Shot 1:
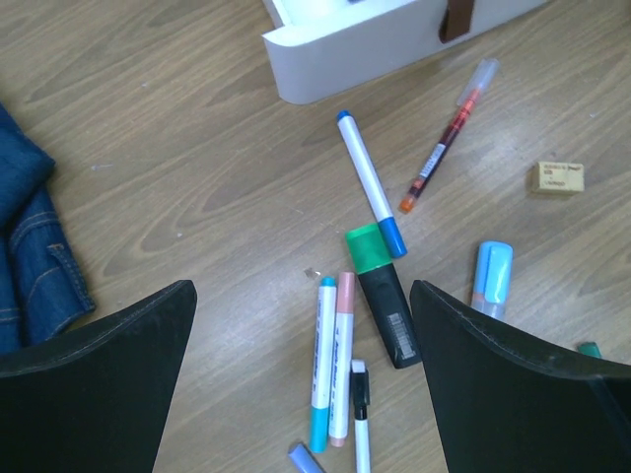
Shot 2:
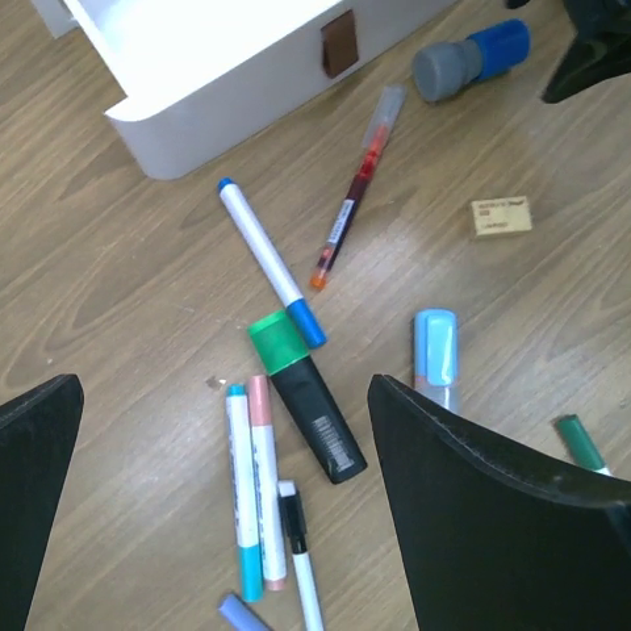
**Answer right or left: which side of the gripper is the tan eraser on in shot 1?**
right

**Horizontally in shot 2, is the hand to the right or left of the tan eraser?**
left

